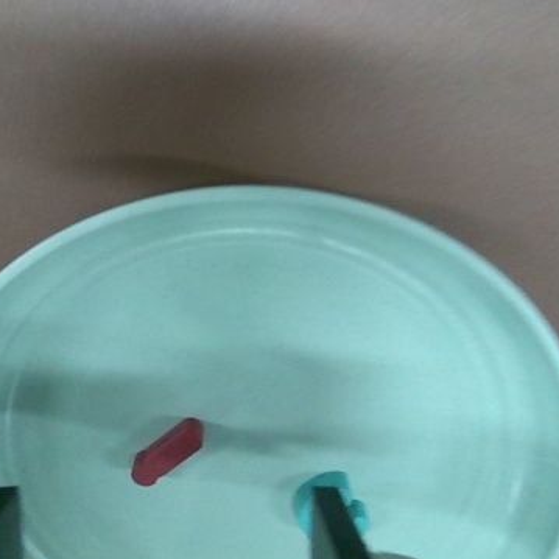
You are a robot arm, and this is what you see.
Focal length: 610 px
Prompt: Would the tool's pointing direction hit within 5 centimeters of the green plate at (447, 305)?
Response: No.

